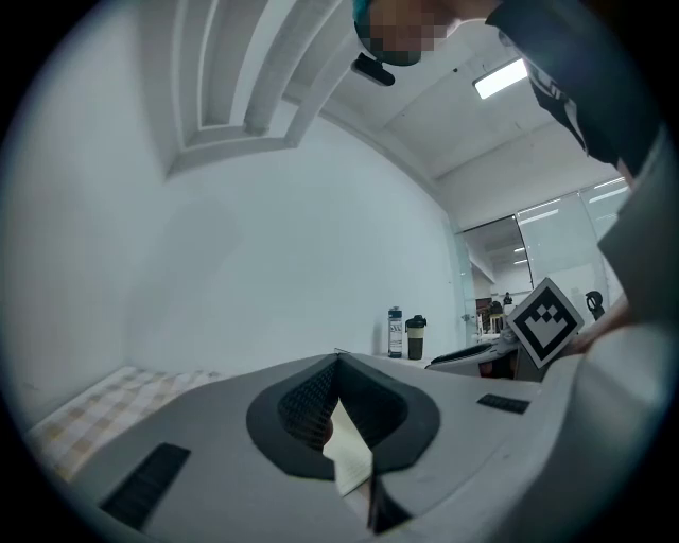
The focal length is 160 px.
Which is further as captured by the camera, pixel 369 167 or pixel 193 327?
pixel 369 167

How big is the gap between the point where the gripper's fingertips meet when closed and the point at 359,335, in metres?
0.706

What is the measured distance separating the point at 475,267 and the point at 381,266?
3253 mm

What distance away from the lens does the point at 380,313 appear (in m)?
0.870

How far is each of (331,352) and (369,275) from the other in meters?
0.450

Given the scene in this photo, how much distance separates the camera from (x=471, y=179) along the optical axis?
197.8 centimetres

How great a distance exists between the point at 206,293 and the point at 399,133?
282.4 cm

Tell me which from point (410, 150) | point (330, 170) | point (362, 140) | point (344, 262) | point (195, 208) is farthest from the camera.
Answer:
point (410, 150)

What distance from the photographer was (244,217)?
55.6 cm

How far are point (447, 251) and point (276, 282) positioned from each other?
6.485ft

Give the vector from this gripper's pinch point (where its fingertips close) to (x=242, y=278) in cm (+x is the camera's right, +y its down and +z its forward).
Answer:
(-35.1, -2.8, 40.7)

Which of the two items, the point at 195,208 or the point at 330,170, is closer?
the point at 195,208

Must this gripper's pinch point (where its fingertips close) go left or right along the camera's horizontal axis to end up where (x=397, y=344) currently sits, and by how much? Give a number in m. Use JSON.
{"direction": "right", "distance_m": 0.289}

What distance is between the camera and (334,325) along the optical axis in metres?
0.693

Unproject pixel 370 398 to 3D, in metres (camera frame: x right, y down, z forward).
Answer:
(0.016, 0.063, 0.066)

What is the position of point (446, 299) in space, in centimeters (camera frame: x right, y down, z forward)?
(111.3, 29.8, 147.4)

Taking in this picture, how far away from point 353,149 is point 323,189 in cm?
62.2

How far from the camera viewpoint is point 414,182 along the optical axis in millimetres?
1621

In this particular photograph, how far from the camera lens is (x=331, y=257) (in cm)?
75.3

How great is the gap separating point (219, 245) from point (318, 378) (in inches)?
23.72

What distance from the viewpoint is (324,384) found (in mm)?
81

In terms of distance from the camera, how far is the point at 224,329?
44.9cm

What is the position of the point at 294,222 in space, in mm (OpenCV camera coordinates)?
(-198, -217, 678)

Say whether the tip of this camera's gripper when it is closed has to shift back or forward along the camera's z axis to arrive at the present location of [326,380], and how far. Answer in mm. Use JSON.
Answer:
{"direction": "back", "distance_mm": 25}

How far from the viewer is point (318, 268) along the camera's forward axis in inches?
27.63

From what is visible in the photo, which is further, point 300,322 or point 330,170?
point 330,170

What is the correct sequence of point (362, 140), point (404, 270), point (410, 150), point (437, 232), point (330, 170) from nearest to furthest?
point (330, 170) < point (404, 270) < point (362, 140) < point (437, 232) < point (410, 150)
